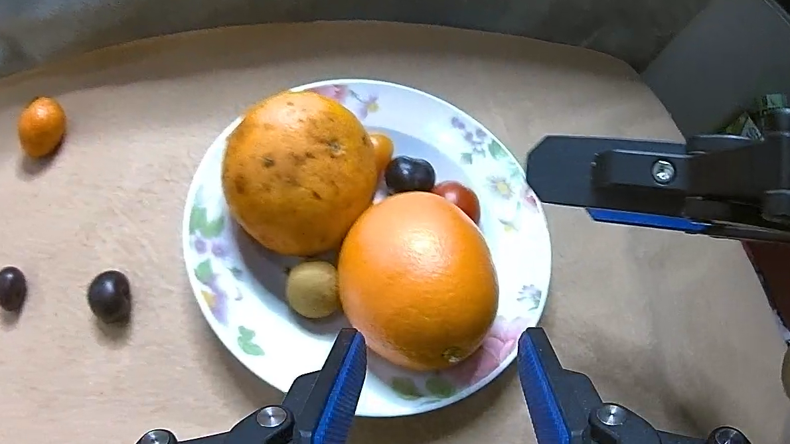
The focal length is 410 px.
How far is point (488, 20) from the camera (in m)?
0.313
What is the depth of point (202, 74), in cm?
22.4
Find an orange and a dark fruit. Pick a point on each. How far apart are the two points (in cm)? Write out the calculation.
Orange: at (417, 275), depth ≈ 14.2 cm
Dark fruit: at (107, 293), depth ≈ 13.6 cm
Gap in the image plane ≈ 14.2 cm
Depth gap = 14.2 - 13.6 = 0.6 cm
Distance = √(gap in the image plane² + depth gap²) = √(14.2² + 0.6²) = 14.2 cm
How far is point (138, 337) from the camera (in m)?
0.147
